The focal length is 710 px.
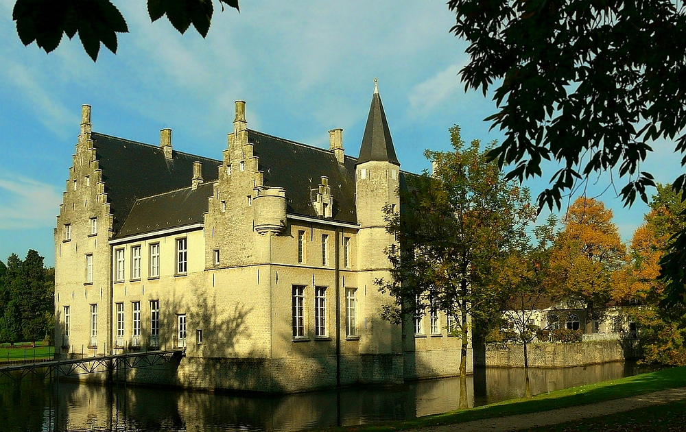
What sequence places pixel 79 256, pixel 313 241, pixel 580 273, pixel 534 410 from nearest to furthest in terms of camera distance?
pixel 534 410
pixel 313 241
pixel 79 256
pixel 580 273

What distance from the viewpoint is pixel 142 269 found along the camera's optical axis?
36.1m

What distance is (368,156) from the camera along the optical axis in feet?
113

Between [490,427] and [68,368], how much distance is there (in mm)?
31058

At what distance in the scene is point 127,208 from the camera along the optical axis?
128 feet

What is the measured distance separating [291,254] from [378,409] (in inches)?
361

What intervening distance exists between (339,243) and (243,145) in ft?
21.3

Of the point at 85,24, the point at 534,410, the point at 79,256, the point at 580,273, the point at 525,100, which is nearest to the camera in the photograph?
the point at 85,24

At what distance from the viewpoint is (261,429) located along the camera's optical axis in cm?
2025

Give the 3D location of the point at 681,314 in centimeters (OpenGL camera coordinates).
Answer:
(1900, -553, -3988)

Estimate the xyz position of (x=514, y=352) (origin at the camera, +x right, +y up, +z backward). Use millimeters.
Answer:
(10564, -8404, -43844)

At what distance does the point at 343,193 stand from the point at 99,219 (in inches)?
527

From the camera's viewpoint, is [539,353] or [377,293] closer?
[377,293]

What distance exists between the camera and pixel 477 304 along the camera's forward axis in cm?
2162

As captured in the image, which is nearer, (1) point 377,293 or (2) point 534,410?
(2) point 534,410

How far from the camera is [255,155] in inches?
1296

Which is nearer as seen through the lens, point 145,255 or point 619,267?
point 145,255

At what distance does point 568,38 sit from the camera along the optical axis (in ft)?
24.1

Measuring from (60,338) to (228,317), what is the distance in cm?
1438

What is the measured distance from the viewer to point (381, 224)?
112 feet

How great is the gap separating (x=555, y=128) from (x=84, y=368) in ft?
98.4

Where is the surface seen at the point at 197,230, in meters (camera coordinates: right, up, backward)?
(-6.93, -0.67, -33.75)

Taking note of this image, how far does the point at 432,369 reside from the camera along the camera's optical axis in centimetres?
3700
